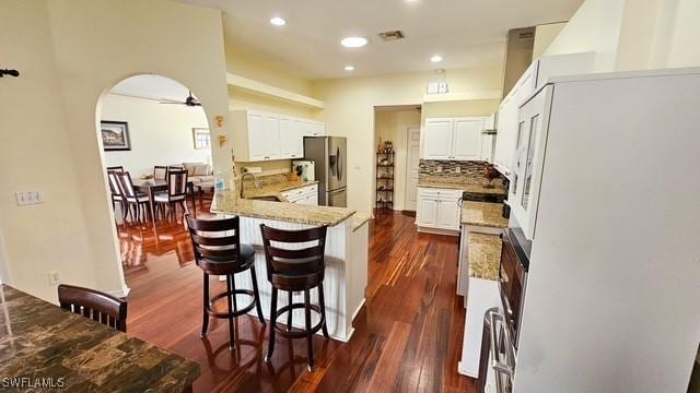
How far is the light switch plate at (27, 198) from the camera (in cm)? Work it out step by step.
Opposite edges: (16, 199), (43, 196)
Actual span ≈ 22.3 cm
Span in the image = √((43 - 16)² + (199 - 196)²) = 27 px
Focal length ≈ 290 px
Distance from the camera = focal length × actual span / span in the image = 290 × 22.3 / 27 = 239.5 cm
